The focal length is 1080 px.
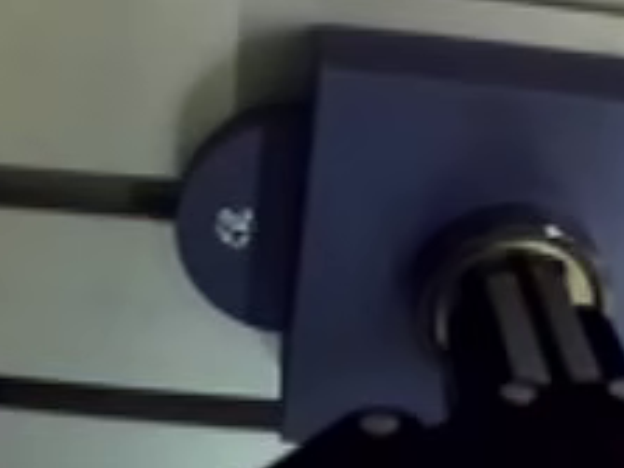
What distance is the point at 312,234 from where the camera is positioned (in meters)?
0.18

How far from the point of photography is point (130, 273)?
213 mm

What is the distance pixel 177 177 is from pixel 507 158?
2.51 inches

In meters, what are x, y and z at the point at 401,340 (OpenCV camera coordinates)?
(0.016, 0.019, 0.192)

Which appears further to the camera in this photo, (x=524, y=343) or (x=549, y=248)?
(x=549, y=248)

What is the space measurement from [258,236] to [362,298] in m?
0.02

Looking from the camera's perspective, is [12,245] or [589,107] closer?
[589,107]

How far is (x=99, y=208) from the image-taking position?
0.684ft

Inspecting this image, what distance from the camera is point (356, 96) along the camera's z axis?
17.1 cm

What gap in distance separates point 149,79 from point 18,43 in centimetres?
2.5

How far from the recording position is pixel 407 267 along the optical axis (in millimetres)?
186

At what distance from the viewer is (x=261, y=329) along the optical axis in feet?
0.67

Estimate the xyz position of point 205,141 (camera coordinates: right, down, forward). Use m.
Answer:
(-0.019, -0.017, 0.196)

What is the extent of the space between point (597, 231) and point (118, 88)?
90 mm

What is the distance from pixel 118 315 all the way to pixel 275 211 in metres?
0.05

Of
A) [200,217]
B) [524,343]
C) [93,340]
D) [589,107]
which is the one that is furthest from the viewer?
[93,340]

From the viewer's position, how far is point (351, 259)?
0.604 feet

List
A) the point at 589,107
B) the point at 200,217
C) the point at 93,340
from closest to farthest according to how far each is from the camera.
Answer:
the point at 589,107
the point at 200,217
the point at 93,340

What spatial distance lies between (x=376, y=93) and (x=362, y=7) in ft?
0.08

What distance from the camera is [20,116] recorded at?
0.20 metres

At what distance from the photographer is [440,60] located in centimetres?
18.0

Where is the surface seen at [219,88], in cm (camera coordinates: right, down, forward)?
(-1.7, -2.7, 19.5)

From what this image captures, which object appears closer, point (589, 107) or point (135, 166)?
point (589, 107)
